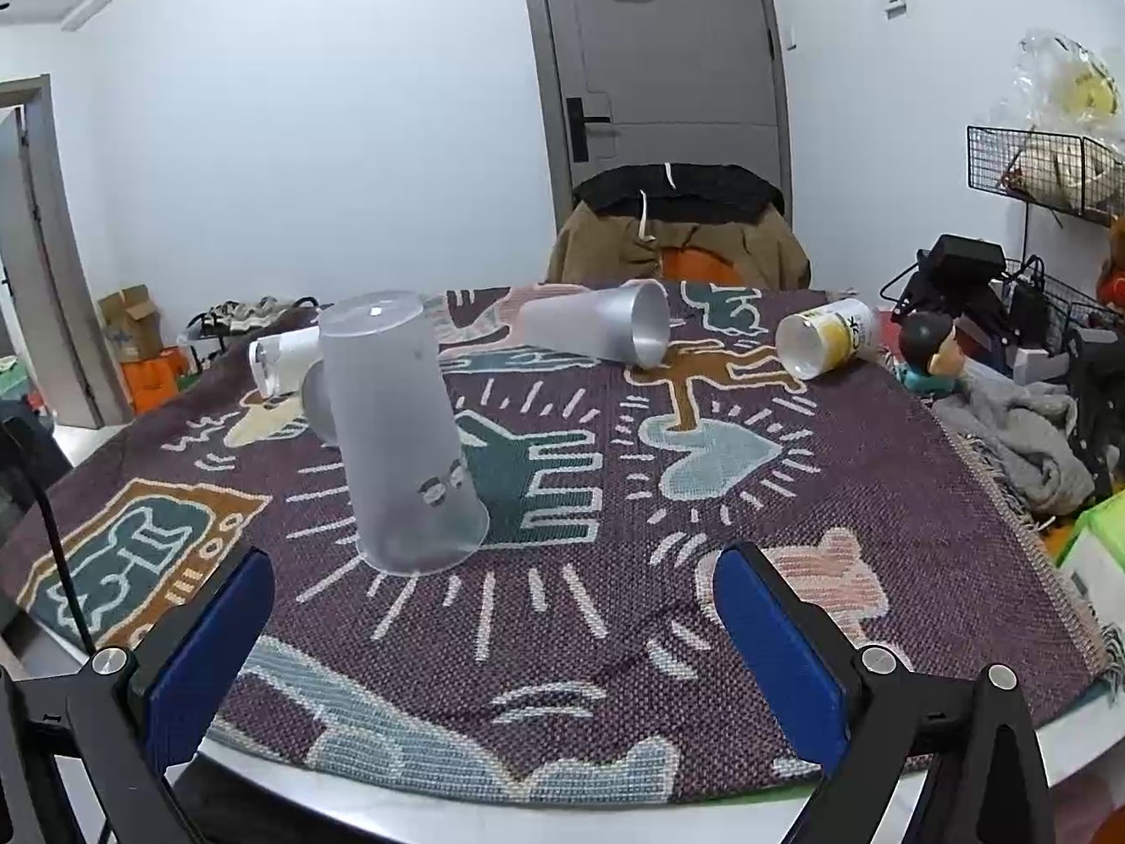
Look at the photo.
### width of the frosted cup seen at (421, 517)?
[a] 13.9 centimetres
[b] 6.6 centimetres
[b]

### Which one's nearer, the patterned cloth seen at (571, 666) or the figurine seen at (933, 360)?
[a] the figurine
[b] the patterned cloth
[b]

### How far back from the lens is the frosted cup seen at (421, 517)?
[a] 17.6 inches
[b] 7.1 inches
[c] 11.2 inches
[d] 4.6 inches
[c]

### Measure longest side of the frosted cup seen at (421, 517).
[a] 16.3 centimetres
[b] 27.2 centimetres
[a]

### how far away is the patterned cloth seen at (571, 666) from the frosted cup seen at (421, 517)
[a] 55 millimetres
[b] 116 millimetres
[b]

